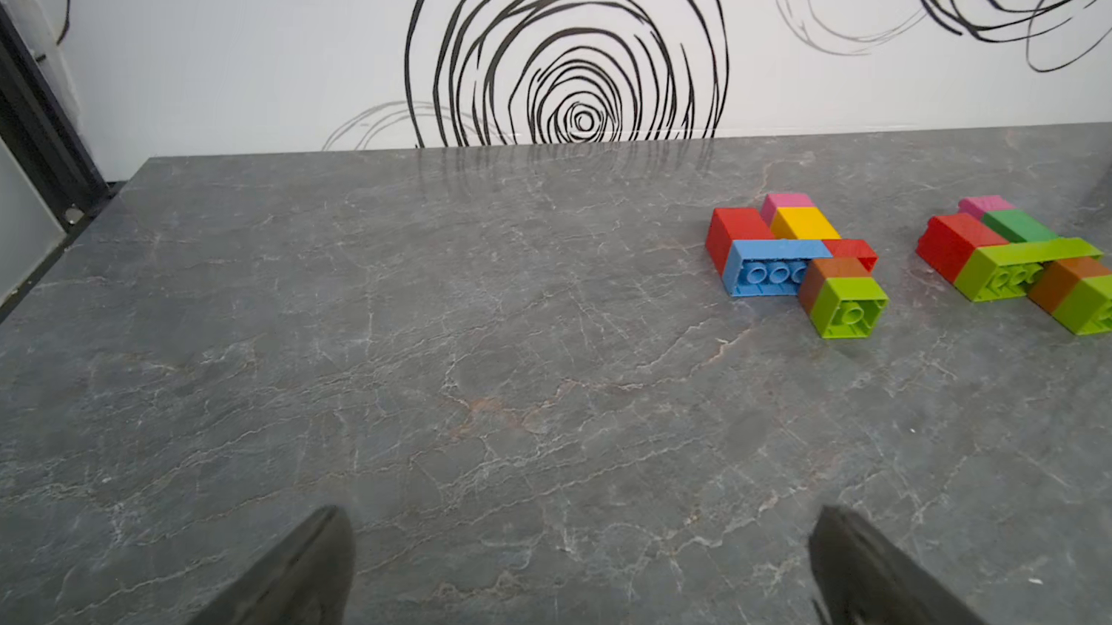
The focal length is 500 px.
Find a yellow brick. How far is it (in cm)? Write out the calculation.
Location: (802, 223)
Opposite edges: (771, 223), (830, 223)
Size in the image = 830 - 771 = 59 px
Physical size ≈ 4.1 cm
Depth = focal length * physical size / size in the image = 500 * 4.1 / 59 = 34.7 cm
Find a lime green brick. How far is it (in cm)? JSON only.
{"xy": [1102, 300], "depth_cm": 31.7}
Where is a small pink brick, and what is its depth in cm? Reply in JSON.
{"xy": [974, 204], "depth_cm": 39.6}
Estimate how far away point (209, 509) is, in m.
0.214
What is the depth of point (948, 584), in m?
0.211
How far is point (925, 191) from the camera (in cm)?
47.0
